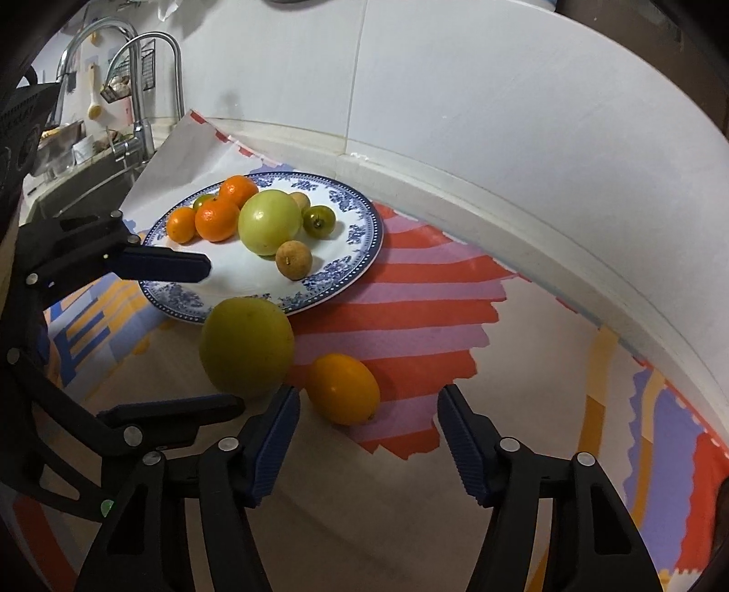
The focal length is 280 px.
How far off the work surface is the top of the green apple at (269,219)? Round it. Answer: ~5cm.
